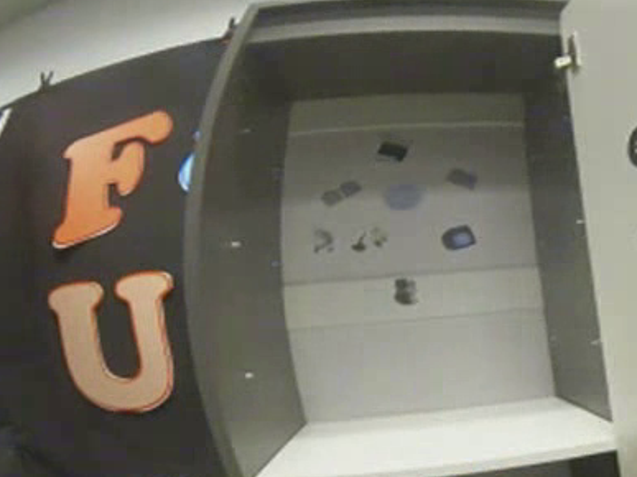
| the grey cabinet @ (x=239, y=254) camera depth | 625 mm |
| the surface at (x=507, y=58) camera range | 667 mm |
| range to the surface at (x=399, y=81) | 767 mm |
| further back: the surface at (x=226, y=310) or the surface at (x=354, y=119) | the surface at (x=354, y=119) |
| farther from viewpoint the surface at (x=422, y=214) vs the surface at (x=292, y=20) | the surface at (x=422, y=214) |
